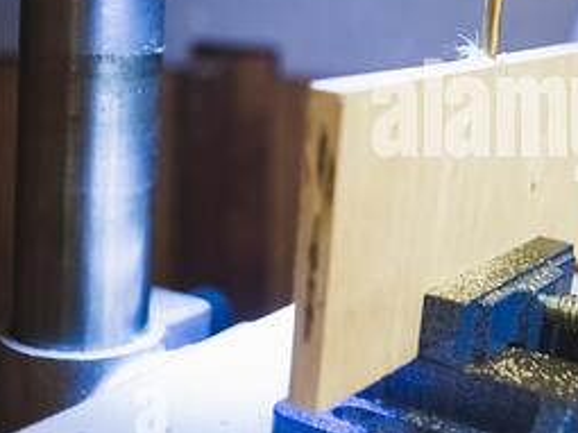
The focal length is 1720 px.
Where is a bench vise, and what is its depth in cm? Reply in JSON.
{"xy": [570, 384], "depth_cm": 61.0}
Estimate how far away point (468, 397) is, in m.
0.613
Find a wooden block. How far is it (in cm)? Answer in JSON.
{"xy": [427, 196], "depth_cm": 60.3}
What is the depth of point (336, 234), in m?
0.556
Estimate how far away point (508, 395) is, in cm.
60.4
